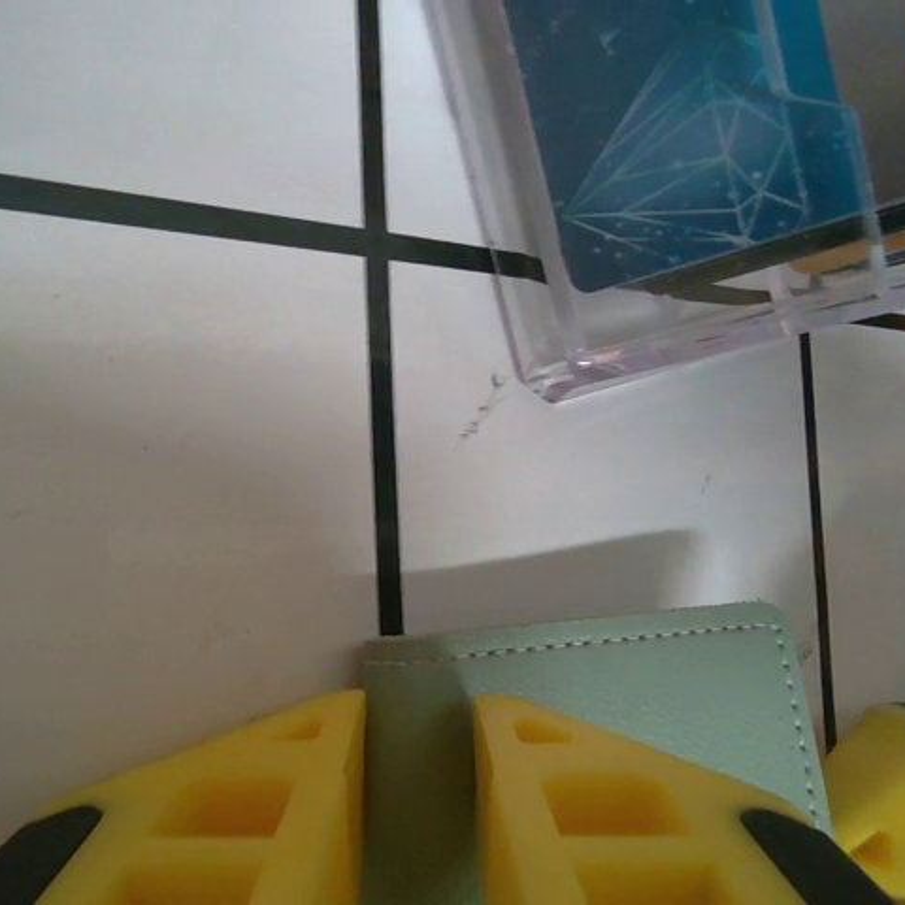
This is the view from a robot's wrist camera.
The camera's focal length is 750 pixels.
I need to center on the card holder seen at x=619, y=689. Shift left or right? Right.
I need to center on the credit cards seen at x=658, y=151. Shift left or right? Right.
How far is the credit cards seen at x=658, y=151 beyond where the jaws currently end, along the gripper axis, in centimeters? 3.8 centimeters.
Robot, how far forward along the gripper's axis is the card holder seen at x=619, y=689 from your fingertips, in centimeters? 0.7 centimeters.
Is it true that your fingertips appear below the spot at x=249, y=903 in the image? No.
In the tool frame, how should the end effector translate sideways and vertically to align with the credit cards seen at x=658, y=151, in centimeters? Right: 3.2 centimeters, up: 6.5 centimeters.
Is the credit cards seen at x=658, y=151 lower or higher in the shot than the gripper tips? Higher.
